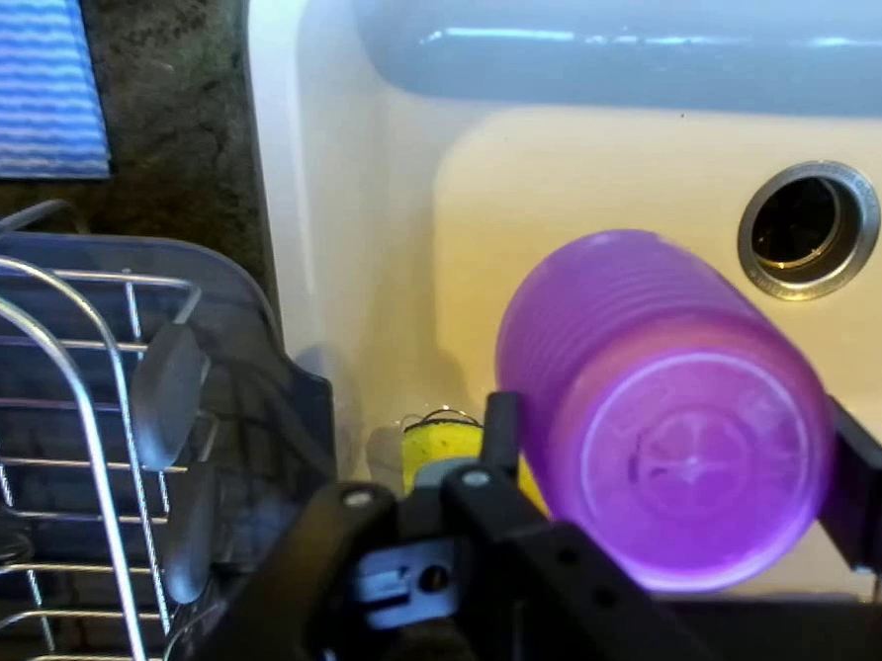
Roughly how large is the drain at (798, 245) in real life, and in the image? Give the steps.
Physical size ~ 11.4 cm
Opposite edges: (767, 293), (850, 168)
Size in pixels = sqrt((850 - 767)**2 + (293 - 168)**2) = 150 px
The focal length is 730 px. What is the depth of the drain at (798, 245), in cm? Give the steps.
Distance from the camera = focal length * physical size / size in pixels = 730 * 11.4 / 150 = 55.5 cm
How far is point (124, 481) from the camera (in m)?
0.30
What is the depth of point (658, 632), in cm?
7.9
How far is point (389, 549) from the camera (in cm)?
11.1
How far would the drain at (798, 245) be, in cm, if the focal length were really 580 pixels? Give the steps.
Distance from the camera = focal length * physical size / size in pixels = 580 * 11.4 / 150 = 44.1 cm
